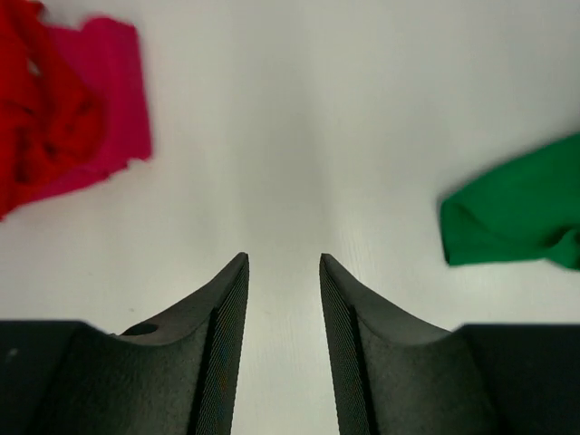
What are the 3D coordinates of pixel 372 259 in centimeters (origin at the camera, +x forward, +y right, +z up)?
(40.7, 9.3, -4.6)

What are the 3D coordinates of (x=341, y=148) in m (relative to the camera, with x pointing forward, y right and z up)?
(0.413, 0.058, 0.083)

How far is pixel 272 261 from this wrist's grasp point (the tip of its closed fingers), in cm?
26.7

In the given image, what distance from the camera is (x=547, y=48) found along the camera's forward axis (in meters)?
0.402

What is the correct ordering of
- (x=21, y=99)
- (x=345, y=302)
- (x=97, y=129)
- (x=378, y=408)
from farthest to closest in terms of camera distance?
(x=97, y=129), (x=21, y=99), (x=345, y=302), (x=378, y=408)

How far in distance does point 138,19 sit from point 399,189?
0.378 m

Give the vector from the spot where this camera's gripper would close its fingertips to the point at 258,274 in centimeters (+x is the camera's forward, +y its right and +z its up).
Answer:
(26.5, -3.4, -4.5)

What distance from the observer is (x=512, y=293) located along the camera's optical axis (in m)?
0.397

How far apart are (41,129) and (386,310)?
1.186 feet

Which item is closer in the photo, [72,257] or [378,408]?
[378,408]

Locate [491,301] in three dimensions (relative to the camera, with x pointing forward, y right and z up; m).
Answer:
(0.398, 0.226, -0.092)

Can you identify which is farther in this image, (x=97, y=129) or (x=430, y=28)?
(x=430, y=28)

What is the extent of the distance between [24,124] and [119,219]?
5.64 inches

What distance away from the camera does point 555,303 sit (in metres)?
0.394

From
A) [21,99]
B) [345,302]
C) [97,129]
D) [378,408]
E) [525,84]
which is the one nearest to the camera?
[378,408]

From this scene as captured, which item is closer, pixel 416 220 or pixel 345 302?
pixel 345 302

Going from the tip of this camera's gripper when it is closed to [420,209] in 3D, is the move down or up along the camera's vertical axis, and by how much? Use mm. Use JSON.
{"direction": "up", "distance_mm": 29}

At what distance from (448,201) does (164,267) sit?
336mm

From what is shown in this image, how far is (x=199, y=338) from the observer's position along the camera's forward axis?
6.9 cm

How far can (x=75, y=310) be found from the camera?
426 millimetres

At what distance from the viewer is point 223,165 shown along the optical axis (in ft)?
1.380

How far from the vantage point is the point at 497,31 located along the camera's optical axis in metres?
0.407

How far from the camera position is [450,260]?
39.7 centimetres

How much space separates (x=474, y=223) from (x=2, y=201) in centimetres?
50.0

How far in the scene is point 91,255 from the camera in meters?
0.427

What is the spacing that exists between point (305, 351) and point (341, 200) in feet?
0.583

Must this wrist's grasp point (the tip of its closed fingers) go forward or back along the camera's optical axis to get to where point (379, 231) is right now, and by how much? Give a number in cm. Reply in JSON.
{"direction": "forward", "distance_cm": 25.8}
